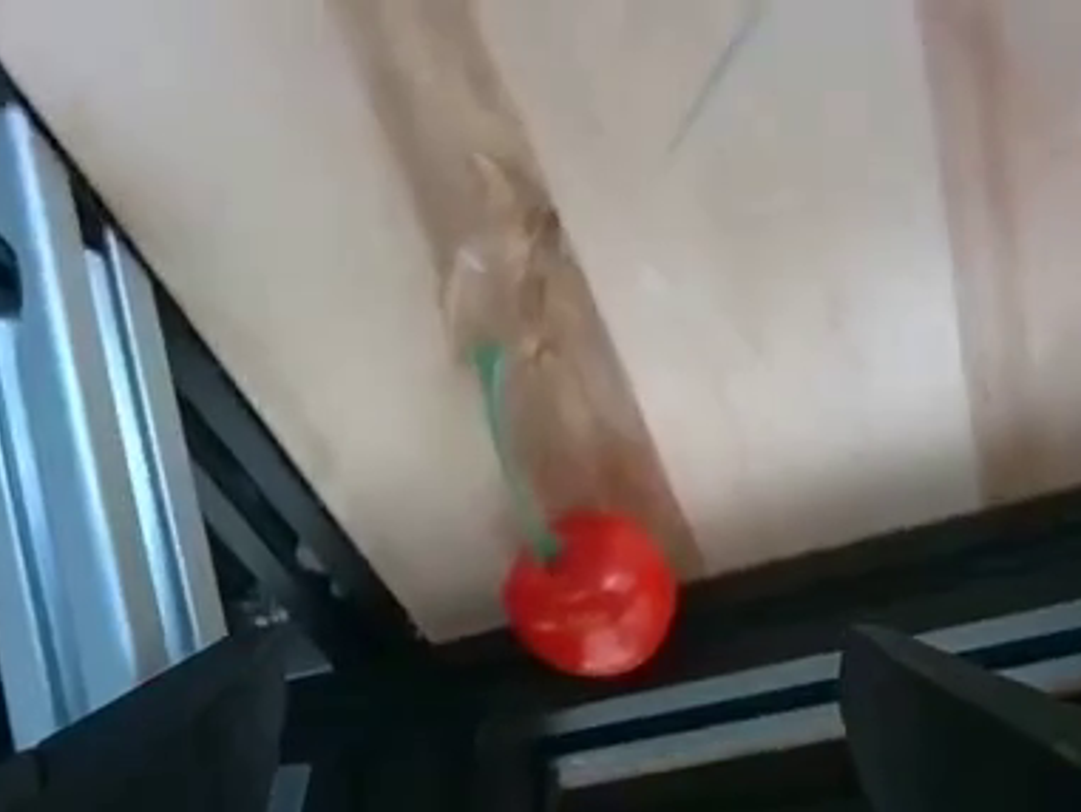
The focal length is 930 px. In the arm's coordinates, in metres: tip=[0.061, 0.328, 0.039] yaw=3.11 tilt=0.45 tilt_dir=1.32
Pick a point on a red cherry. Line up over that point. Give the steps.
Red cherry: at (588, 594)
Going straight down, the gripper lands at: (602, 432)
Error right in the image ≈ 0.001 m
Error up in the image ≈ -0.023 m
Image right, in the arm's axes = (cos(yaw), sin(yaw)) = (cos(3.11), sin(3.11)) = (-1.000, 0.032)
Image up, in the arm's axes = (-sin(yaw), cos(yaw)) = (-0.032, -1.000)
Move = error right × image right + error up × image up = 0.001 × (-1.000, 0.032) + (-0.023) × (-0.032, -1.000) = (0.000, 0.023) m
New position = tip + move = (0.061, 0.328) + (0.000, 0.023) = (0.061, 0.351) m
Distance to move = √(0.000² + 0.023²) = 0.023 m
Already lined up (within 0.02 m)? 0.023 ≥ 0.02, so no
